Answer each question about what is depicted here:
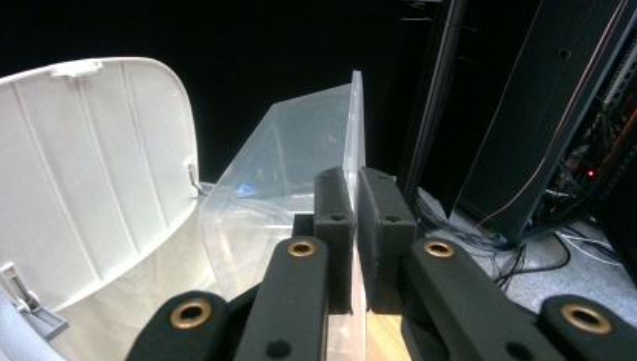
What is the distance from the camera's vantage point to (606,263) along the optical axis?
1583 mm

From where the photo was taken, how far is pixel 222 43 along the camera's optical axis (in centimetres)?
106.8

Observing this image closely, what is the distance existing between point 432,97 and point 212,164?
928mm

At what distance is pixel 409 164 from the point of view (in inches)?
60.87

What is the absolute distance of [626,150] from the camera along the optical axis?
1560 mm

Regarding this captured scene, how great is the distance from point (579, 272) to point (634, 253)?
21.5 cm

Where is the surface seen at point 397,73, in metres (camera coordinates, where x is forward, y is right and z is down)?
(1.403, 0.329, -0.448)

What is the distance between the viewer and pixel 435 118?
4.737 ft

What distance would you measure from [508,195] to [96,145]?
1.587 m

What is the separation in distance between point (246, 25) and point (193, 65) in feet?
0.693

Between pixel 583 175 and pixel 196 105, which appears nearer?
pixel 196 105

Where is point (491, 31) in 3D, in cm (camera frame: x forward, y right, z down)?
(120.4, 62.1, -53.6)

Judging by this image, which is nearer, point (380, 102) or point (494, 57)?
point (494, 57)

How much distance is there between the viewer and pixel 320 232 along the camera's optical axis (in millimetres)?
80

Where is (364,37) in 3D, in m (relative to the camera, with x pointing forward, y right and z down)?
(1.259, 0.174, -0.536)

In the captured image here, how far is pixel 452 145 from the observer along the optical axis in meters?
1.476

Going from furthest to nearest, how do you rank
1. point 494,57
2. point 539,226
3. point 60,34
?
point 539,226 → point 494,57 → point 60,34

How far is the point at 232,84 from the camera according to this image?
45.20 inches

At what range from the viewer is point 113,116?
0.228 m

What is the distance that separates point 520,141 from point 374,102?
24.15 inches

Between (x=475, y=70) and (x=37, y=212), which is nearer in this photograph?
(x=37, y=212)

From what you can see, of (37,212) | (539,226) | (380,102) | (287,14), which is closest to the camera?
(37,212)

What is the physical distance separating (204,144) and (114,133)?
1.023m
